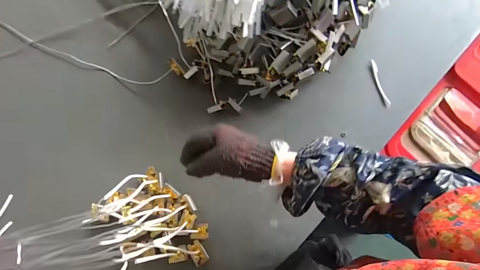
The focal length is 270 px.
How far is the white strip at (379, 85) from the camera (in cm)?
56.2
